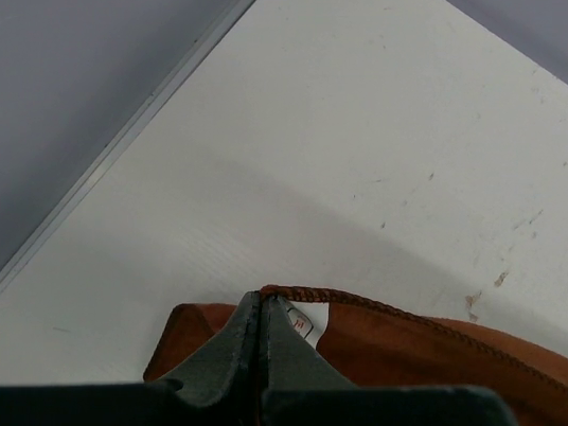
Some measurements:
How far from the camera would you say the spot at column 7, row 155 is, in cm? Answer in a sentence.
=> The distance from the camera to the spot at column 7, row 155 is 28.0cm.
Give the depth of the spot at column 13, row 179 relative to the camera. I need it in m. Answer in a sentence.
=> From the viewpoint of this photo, the spot at column 13, row 179 is 0.296m away.
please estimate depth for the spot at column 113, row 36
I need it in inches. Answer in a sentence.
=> The spot at column 113, row 36 sits 12.0in from the camera.
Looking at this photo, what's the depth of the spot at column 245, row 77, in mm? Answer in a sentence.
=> The camera sees the spot at column 245, row 77 at a depth of 356mm.
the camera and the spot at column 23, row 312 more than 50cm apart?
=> no
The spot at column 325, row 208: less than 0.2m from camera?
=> no
